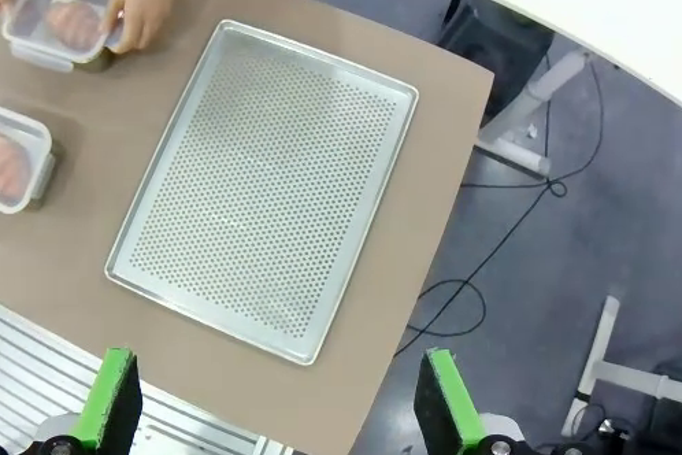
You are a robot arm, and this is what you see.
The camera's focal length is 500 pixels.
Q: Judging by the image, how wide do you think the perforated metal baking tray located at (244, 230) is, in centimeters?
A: About 30.6 cm across.
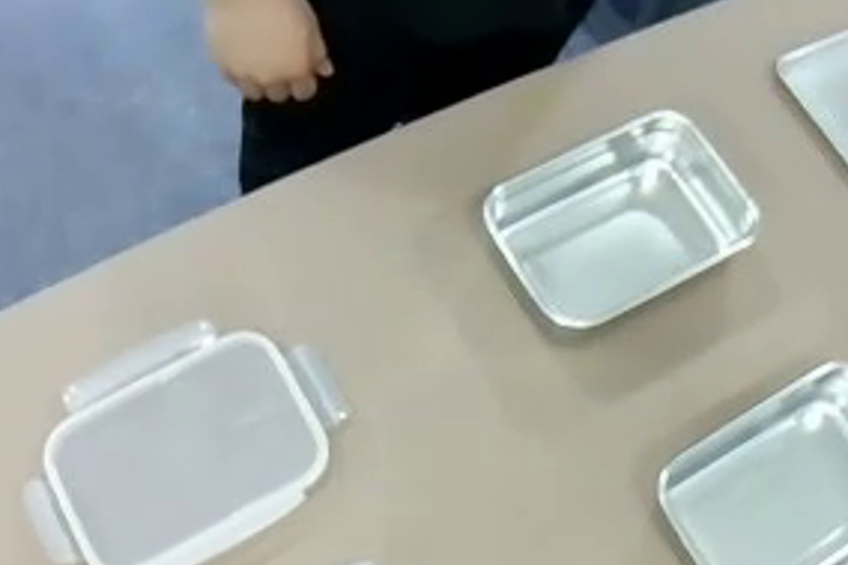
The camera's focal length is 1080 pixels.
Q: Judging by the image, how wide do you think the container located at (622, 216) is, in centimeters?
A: About 12.8 cm across.
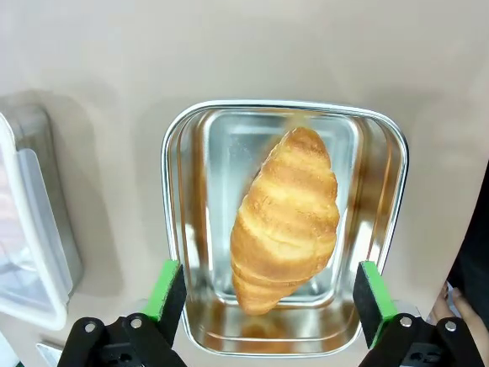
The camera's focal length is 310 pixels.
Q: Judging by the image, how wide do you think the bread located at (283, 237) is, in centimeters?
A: About 6.4 cm across.
